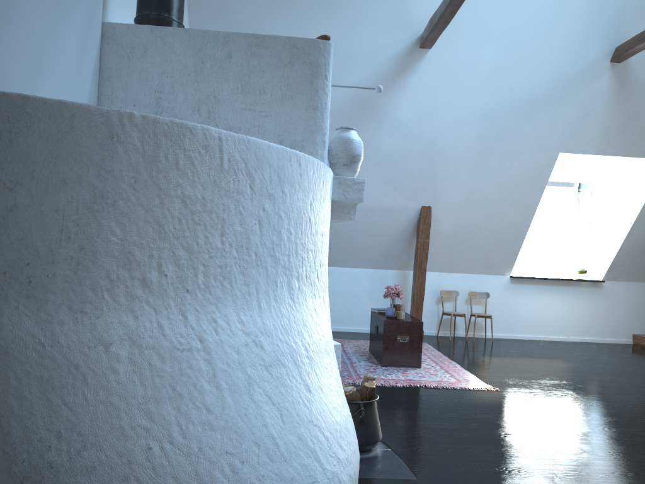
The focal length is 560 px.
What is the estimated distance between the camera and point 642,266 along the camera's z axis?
8.38 metres

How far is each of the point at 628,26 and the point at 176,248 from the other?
20.3 feet

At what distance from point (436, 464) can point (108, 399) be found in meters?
2.24

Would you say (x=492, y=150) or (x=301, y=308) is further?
(x=492, y=150)

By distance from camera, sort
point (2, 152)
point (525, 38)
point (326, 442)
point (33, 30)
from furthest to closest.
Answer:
point (525, 38), point (33, 30), point (326, 442), point (2, 152)

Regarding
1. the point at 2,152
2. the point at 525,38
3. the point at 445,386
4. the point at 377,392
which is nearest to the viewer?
the point at 2,152

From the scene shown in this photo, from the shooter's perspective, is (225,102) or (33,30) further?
(225,102)

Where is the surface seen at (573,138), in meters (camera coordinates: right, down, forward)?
(3.13, -1.29, 6.97)

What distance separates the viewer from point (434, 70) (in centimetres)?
638

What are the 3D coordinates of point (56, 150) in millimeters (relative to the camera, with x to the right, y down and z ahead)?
(-766, -262, 1608)

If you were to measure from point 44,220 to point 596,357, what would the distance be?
725cm

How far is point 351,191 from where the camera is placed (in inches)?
118

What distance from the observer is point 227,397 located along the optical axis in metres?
1.74

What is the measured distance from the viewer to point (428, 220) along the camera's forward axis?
25.1ft

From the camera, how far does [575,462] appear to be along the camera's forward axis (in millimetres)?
3361

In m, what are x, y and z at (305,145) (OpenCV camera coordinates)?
(-0.09, -0.51, 2.93)

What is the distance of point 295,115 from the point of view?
115 inches

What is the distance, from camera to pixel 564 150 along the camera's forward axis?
708 centimetres

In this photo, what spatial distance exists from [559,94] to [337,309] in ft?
13.5

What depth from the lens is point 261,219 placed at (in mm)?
2064

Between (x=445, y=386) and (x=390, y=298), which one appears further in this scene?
(x=390, y=298)

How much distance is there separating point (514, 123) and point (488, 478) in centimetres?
489

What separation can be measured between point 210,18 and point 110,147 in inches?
190
